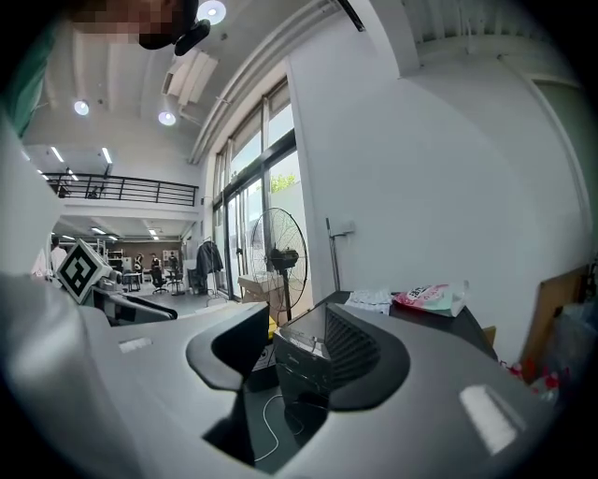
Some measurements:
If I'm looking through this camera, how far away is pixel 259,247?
2153 millimetres
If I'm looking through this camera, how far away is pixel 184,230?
4698 millimetres
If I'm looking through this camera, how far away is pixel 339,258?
1026 millimetres
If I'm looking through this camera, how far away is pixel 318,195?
1153 millimetres
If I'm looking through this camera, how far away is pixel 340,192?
1021 millimetres
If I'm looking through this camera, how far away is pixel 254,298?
1434 millimetres
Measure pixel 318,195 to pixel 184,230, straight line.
5785 millimetres
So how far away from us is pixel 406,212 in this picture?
726 millimetres
